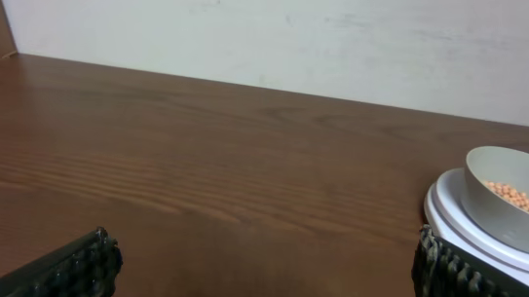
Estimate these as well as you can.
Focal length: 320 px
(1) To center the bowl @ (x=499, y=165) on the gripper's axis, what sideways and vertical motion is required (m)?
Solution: 0.247 right, then 0.100 down
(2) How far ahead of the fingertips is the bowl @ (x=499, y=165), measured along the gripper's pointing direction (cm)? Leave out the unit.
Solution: 22.2
